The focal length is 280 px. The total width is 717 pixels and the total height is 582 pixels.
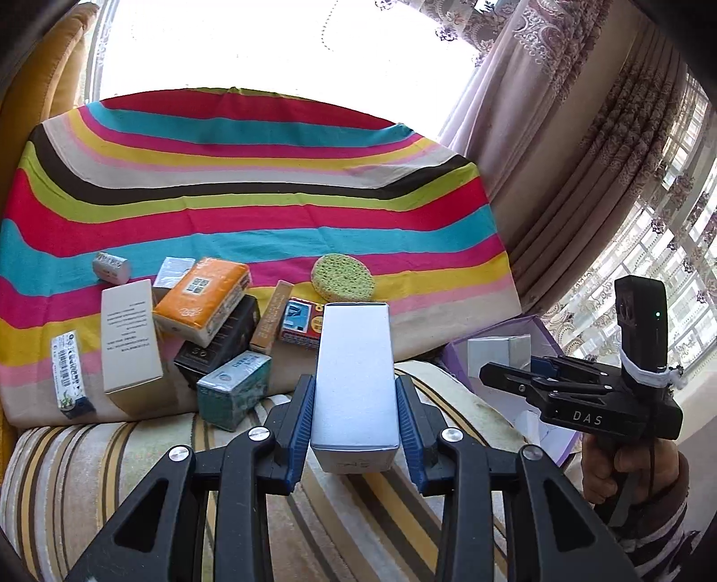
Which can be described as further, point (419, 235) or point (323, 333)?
point (419, 235)

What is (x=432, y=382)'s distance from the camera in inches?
8.82

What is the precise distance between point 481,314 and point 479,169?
0.365 m

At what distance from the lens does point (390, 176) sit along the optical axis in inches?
22.30

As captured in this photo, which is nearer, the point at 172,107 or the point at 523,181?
the point at 172,107

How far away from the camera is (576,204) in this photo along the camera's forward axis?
2.333 ft

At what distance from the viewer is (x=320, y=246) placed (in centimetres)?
36.4

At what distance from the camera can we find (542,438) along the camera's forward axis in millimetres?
416

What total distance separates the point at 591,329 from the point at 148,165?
1468 millimetres

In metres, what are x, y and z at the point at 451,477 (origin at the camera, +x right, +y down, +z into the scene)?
(0.027, 0.045, 0.061)

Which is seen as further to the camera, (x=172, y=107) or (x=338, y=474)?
(x=172, y=107)

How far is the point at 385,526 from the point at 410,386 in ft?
0.242

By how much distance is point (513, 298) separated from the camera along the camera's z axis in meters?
0.470

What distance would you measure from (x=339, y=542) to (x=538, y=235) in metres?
1.163

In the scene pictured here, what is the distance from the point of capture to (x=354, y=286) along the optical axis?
31.2 cm

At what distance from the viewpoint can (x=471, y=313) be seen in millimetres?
392

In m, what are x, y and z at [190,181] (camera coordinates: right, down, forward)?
(-0.275, -0.216, 0.369)

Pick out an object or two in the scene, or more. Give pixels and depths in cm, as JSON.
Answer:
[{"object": "tall silver box", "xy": [356, 371], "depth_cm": 11.9}]
